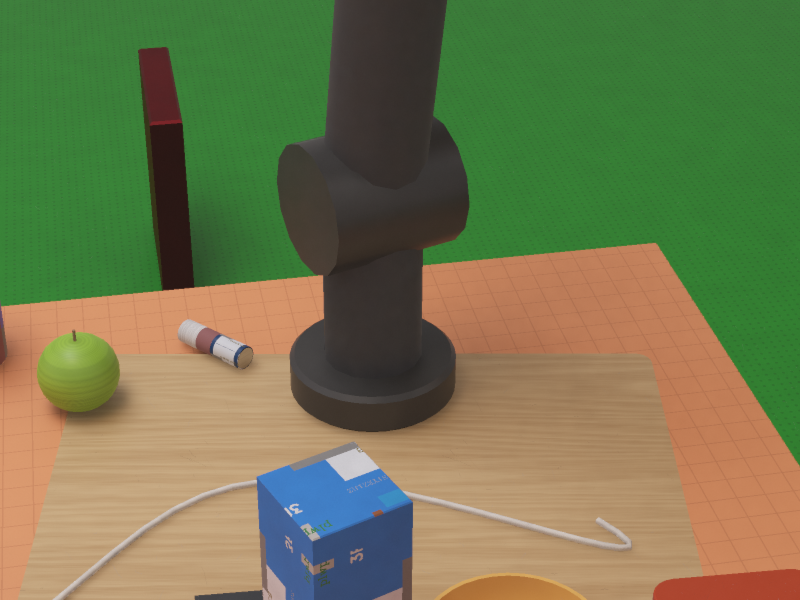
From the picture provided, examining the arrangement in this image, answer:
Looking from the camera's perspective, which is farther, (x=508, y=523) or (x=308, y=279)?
(x=308, y=279)

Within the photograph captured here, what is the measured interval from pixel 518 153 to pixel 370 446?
197.1 centimetres

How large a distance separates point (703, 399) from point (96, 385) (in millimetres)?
501

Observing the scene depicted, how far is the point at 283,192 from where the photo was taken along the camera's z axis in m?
1.317

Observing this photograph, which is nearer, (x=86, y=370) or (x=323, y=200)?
(x=323, y=200)

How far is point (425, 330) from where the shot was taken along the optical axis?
141.5cm

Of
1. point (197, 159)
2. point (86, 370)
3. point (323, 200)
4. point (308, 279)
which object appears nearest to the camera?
point (323, 200)

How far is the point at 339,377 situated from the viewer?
1.356m

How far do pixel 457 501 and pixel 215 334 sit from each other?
11.21 inches

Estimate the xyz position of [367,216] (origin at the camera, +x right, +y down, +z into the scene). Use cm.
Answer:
(-2.4, -6.3, 125.2)

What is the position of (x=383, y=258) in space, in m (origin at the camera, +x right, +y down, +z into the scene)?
(-0.013, -0.032, 1.295)

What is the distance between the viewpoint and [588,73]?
140.32 inches

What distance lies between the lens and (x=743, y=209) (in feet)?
10.052

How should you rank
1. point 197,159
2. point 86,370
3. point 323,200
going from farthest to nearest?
point 197,159, point 86,370, point 323,200

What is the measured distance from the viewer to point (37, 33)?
3730mm

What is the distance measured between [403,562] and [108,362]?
428mm

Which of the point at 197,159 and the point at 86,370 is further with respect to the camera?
the point at 197,159

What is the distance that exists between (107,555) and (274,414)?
0.212 metres

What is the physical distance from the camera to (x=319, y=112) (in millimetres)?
3397

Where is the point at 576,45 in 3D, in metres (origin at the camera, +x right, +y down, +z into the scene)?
(0.391, -0.564, 3.689)

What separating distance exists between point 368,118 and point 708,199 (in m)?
1.973

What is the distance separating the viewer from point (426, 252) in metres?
2.927

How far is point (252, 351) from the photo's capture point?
1.427 meters
